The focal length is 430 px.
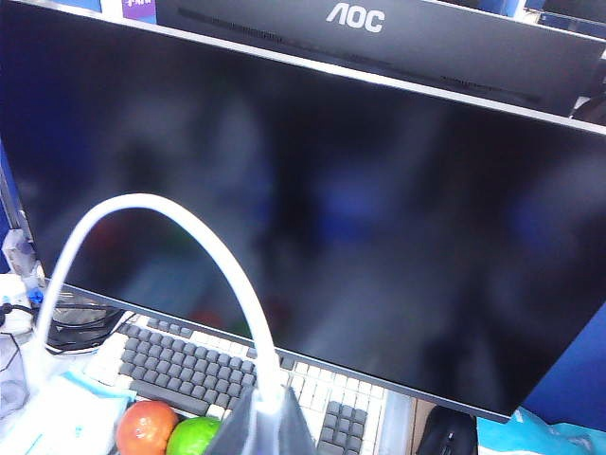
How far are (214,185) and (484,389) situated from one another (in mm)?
378

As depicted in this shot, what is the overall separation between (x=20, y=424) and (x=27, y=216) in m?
0.275

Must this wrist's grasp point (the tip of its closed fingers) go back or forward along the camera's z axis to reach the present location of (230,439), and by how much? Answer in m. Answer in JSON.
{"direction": "back", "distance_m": 0.018}

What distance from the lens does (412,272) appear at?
0.421 meters

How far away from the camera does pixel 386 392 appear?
66.2cm

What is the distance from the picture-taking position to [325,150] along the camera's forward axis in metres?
0.364

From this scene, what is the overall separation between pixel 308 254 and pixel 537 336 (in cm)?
24.3

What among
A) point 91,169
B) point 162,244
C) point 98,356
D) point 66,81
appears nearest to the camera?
point 66,81

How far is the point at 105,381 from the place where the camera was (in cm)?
62.5

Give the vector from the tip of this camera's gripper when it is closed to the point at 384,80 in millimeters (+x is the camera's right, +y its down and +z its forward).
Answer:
(67, -148, 231)

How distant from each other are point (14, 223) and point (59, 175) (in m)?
0.428

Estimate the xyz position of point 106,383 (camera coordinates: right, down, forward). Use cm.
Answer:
(-29.0, 22.6, 62.2)

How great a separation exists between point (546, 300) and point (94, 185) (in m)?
0.461

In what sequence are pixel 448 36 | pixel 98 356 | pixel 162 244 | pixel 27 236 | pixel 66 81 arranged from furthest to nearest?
pixel 27 236
pixel 98 356
pixel 448 36
pixel 162 244
pixel 66 81

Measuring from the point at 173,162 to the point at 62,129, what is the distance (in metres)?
0.114

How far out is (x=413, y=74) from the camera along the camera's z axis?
0.597m

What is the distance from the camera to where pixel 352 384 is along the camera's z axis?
66.1cm

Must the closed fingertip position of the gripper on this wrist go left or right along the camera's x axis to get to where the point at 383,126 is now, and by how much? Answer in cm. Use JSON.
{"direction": "right", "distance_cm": 6.9}

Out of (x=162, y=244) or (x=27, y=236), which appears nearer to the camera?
(x=162, y=244)

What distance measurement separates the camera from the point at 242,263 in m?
0.467

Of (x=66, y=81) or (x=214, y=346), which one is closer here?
(x=66, y=81)

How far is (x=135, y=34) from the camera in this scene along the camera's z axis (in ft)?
1.127

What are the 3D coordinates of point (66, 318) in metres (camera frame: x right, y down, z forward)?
(-0.378, 0.145, 0.677)

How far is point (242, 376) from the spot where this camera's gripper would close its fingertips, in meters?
0.593

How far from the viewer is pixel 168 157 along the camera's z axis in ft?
1.333

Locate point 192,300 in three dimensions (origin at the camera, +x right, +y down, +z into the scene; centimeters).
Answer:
(-14.1, 9.1, 52.7)
